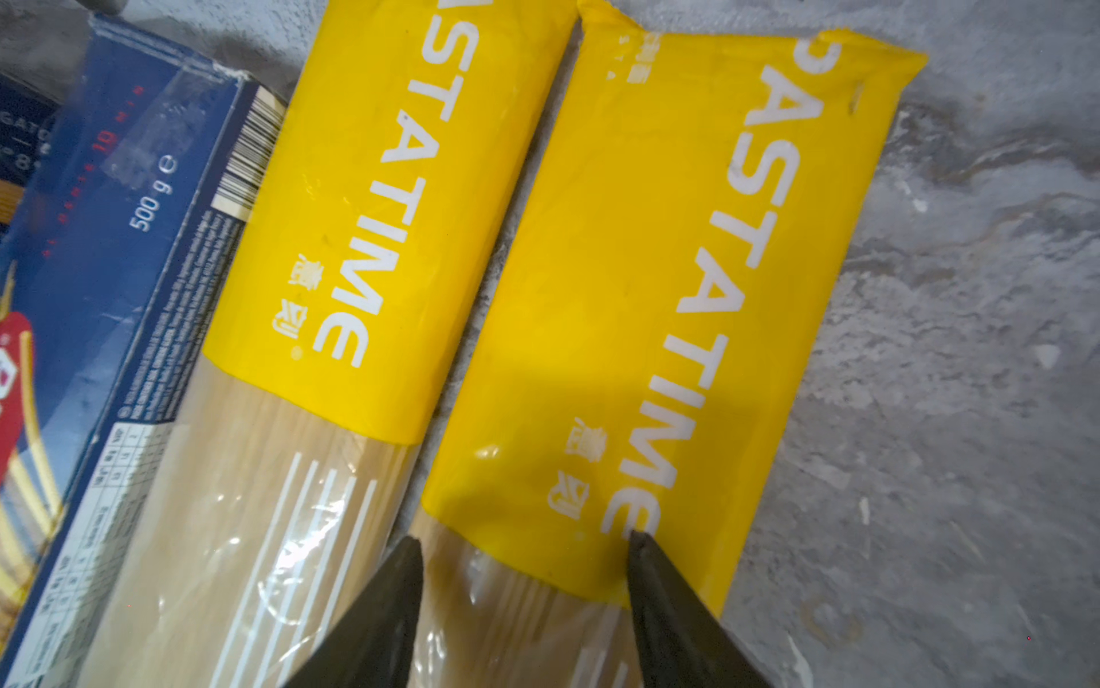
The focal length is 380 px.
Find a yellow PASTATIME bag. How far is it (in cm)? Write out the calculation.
Pixel: (425, 79)
Endpoints: (277, 149), (497, 229)
Span in pixels = sqrt((497 - 277)^2 + (229 - 149)^2) = 234 px
Physical span ≈ 7.2 cm
Distance = focal length * physical span / span in pixels = 380 * 7.2 / 234 = 11.7 cm
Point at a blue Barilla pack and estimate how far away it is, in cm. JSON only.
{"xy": [132, 216], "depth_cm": 11.6}
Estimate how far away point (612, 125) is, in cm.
10.2
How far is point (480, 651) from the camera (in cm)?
9.4
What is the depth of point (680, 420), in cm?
9.1
